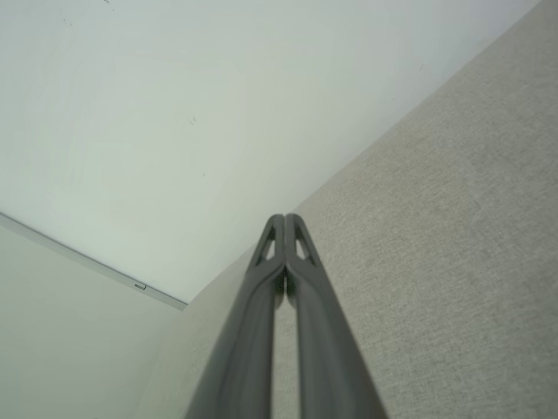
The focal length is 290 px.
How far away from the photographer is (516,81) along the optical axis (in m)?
0.26

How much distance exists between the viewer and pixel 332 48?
1.695 feet

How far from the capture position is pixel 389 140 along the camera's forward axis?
40.3 cm

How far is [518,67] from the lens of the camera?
0.893ft

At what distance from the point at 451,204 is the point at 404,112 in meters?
0.39

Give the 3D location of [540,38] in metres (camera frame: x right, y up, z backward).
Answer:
(0.266, 0.174, -0.272)

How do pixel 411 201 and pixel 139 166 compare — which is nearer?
pixel 411 201

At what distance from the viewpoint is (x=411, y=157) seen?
1.074ft

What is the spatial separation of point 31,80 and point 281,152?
1.936 ft

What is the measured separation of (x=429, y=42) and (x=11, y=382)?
48.48 inches

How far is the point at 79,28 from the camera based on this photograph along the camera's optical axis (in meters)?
0.55

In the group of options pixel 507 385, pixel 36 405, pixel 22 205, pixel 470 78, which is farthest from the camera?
pixel 22 205

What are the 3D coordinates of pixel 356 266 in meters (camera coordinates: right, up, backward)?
(0.079, -0.058, -0.291)

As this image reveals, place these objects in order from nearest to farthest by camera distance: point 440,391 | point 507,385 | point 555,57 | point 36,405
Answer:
point 507,385
point 440,391
point 555,57
point 36,405

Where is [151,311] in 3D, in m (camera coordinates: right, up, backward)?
(-0.452, -0.360, -1.015)

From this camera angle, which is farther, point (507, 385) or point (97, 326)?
point (97, 326)

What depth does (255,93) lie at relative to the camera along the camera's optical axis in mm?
583

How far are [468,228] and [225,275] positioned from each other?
1.702 feet

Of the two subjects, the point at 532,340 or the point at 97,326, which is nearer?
the point at 532,340

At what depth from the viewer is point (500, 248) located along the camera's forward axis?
0.19 m

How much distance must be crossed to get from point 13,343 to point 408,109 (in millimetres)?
1147

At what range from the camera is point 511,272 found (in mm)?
176
